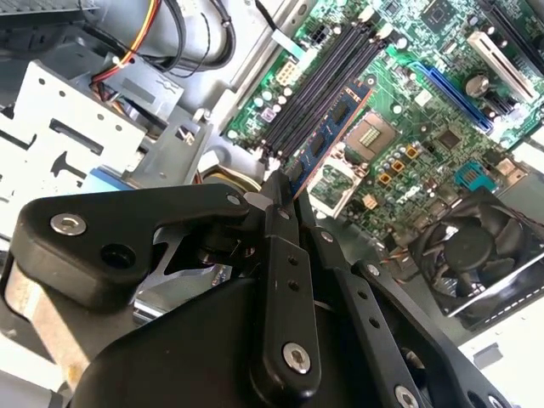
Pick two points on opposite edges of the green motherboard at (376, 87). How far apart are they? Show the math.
True span ≈ 25.1 cm
Opposite edges: (298, 30), (511, 184)
Apparent span = √((511 − 298)² + (184 − 30)²) = 263 px
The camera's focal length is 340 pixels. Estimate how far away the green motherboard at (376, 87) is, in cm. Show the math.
Depth = focal length × true span / apparent span = 340 × 25.1 / 263 = 32.4 cm
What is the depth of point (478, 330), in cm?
26.2
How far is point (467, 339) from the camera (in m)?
0.266
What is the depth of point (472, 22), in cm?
27.9
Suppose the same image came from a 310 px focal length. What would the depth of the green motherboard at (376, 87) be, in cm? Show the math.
Depth = focal length × true span / apparent span = 310 × 25.1 / 263 = 29.6 cm
